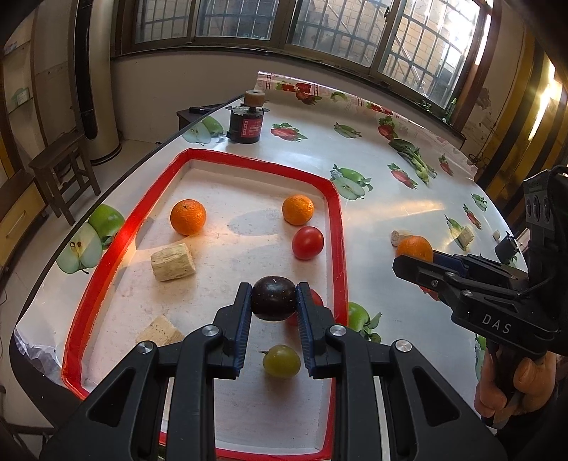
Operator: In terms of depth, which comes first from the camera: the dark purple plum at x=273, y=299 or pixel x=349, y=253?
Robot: dark purple plum at x=273, y=299
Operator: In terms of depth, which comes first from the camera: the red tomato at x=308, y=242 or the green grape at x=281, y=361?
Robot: green grape
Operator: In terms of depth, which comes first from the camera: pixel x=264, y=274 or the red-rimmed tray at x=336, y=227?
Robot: pixel x=264, y=274
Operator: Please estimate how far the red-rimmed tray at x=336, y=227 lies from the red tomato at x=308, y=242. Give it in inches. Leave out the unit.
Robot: 1.9
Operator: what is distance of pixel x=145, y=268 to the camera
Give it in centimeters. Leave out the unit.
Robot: 17.8
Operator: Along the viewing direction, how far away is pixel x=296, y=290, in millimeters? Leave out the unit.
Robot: 118
